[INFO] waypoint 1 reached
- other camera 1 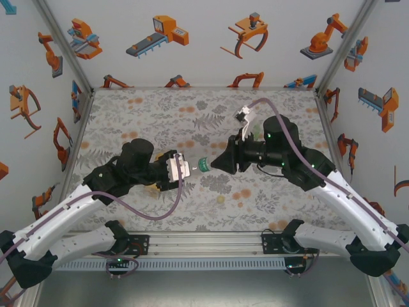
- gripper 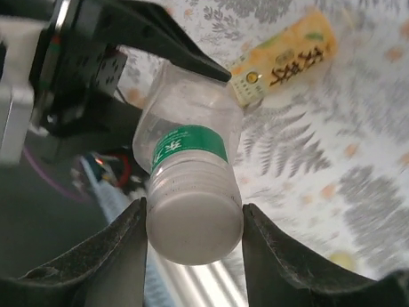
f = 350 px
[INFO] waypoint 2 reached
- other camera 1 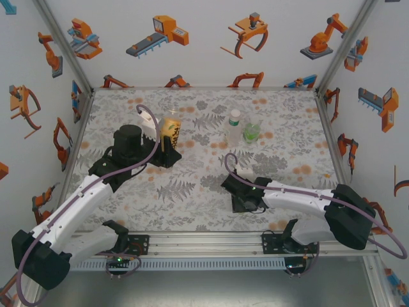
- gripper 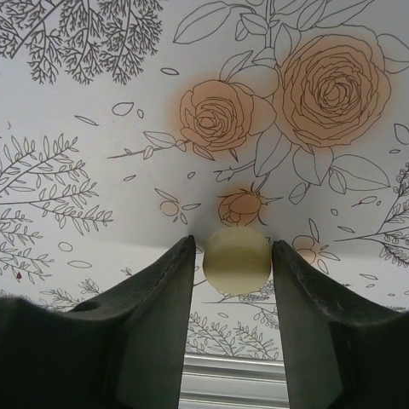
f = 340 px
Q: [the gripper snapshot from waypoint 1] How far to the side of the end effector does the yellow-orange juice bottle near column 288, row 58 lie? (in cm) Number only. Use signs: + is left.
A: -11.1
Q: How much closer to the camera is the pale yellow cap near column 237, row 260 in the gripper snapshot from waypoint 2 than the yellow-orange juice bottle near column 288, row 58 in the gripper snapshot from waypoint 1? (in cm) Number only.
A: 30.4
